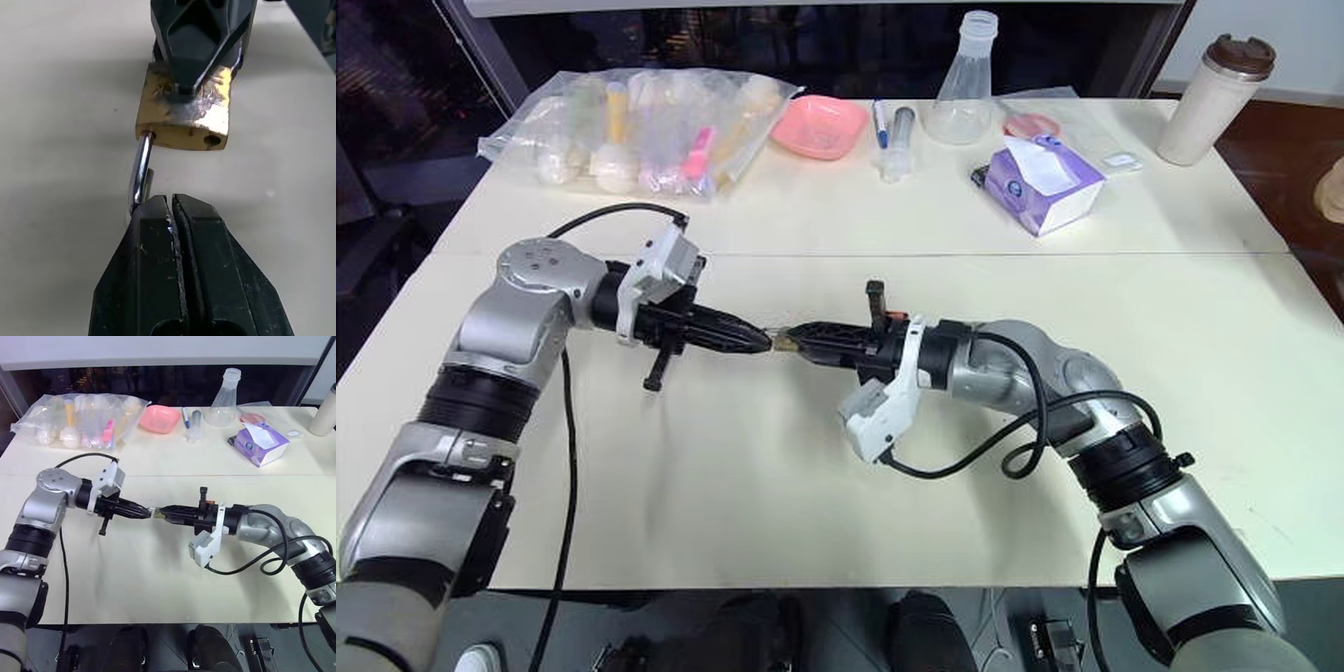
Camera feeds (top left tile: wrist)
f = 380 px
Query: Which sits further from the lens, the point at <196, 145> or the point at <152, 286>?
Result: point at <196, 145>
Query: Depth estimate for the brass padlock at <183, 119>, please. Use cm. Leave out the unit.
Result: 10.0
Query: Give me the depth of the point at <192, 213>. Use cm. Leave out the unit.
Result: 8.3
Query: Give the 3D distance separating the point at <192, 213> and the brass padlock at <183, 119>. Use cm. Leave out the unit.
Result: 2.8
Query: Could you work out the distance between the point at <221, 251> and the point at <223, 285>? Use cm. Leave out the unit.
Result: 0.8
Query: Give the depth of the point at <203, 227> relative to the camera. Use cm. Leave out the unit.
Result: 7.6
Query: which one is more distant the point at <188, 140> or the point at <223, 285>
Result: point at <188, 140>
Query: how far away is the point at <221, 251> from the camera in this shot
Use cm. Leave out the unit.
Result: 7.0
